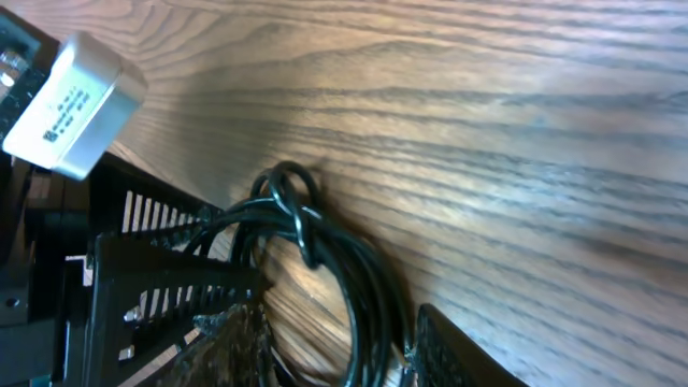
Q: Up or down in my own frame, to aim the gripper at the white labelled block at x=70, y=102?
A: up
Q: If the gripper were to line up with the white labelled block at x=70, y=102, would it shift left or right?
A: left
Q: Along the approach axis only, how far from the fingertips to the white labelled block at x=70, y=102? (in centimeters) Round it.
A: 4
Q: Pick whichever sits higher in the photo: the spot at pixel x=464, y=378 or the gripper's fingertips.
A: the gripper's fingertips
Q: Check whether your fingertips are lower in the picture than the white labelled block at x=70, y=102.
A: yes
